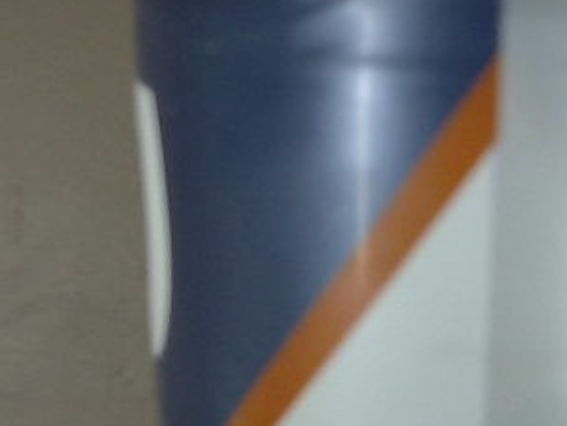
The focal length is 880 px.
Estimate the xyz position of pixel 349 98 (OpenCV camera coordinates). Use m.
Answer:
(0.009, -0.015, 0.113)

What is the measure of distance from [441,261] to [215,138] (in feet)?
0.12

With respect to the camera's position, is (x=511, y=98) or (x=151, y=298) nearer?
(x=511, y=98)

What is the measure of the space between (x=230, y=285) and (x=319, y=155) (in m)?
0.02

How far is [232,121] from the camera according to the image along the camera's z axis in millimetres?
122

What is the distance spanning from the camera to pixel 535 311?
0.11 meters

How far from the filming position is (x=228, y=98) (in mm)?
122

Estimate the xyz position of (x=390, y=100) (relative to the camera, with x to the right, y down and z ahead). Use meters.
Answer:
(0.014, -0.015, 0.112)

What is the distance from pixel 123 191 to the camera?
256 millimetres

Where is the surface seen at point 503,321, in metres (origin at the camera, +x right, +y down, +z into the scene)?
(0.029, 0.014, 0.112)

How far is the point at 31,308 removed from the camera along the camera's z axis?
26.7 cm

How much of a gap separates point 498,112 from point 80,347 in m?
0.19

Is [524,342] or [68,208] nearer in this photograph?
[524,342]

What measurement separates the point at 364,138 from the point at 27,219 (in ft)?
0.56

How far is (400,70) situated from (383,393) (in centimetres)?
4.2

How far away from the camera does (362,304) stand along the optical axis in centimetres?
11.4

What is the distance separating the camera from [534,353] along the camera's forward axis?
0.369ft

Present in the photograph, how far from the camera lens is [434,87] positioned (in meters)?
0.11

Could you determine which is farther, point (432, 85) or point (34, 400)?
point (34, 400)

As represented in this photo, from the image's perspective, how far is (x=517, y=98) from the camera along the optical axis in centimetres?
11.1
